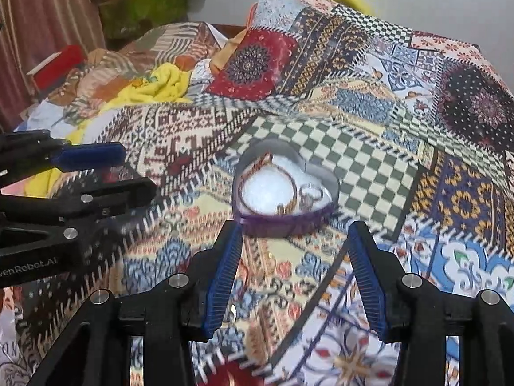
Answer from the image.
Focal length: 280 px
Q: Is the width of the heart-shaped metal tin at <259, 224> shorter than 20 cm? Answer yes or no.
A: Yes
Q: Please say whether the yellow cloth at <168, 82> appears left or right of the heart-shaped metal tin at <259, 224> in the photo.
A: left
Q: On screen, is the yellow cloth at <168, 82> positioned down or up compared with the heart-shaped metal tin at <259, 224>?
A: up
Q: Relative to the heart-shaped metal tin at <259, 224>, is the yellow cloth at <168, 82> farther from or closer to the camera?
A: farther
